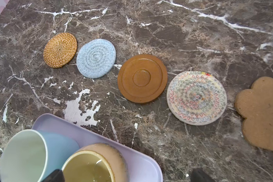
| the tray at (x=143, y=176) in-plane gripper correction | right by 33 mm / down by 136 mm |
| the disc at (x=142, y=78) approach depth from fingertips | 218 mm |
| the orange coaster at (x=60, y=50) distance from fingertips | 380 mm |
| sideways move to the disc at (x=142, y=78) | right by 38 mm |
